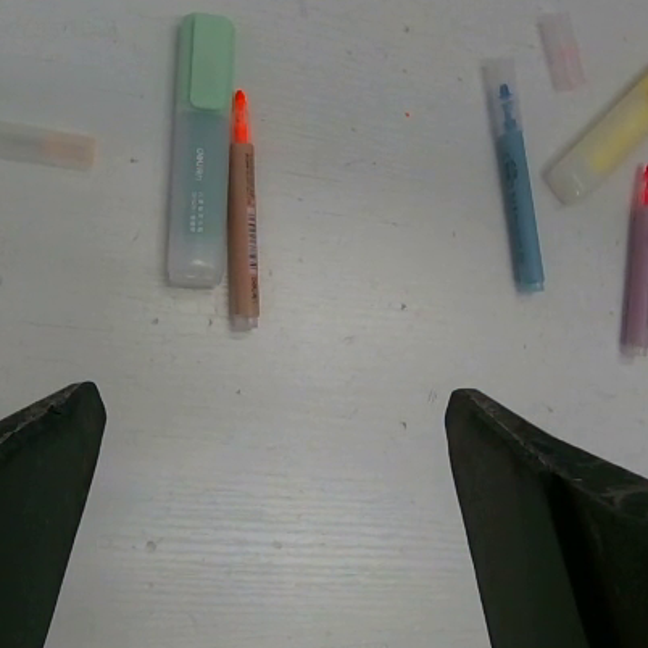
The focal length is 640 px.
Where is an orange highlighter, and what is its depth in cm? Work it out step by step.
Position in the image: (244, 258)
Edge pixels: (239, 91), (245, 331)
Size in the image = sqrt((245 - 239)^2 + (331 - 91)^2) = 240 px
True size: about 10.7 cm
Depth = focal length * true size / size in the image = 640 * 10.7 / 240 = 28.5 cm
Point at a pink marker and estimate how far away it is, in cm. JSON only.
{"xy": [645, 203], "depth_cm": 33.6}
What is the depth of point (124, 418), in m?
0.263
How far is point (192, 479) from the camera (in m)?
0.268
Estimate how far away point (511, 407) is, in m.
0.313
